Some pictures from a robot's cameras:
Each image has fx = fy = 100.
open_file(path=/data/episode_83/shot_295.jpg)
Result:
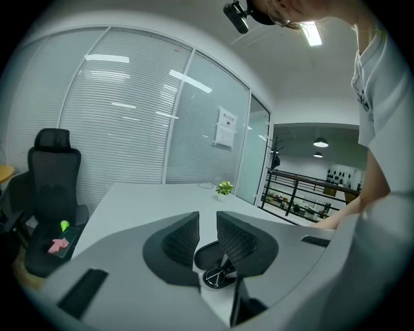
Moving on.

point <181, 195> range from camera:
27.7 in
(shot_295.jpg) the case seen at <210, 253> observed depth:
9.8 in
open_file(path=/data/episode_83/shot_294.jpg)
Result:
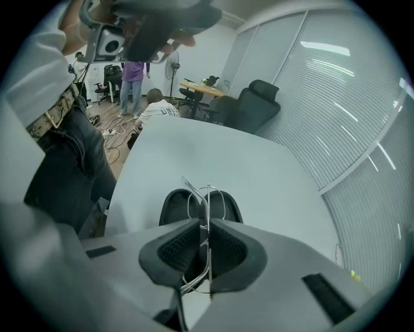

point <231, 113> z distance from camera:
43.1 in
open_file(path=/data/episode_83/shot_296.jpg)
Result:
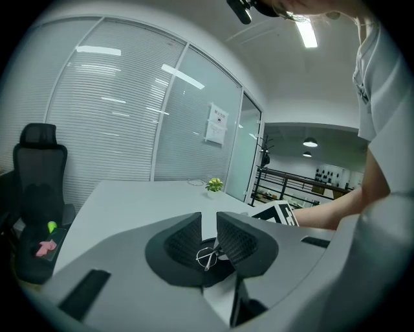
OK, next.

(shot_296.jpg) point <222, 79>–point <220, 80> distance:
2.2 in
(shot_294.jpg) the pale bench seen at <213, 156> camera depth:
12.1 in
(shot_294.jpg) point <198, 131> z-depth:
14.7 in
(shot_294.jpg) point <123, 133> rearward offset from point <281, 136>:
16.2 in
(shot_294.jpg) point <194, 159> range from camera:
10.8 in
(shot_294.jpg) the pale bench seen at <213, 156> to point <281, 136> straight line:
33.7 in
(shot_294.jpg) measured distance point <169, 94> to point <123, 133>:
80.7 in
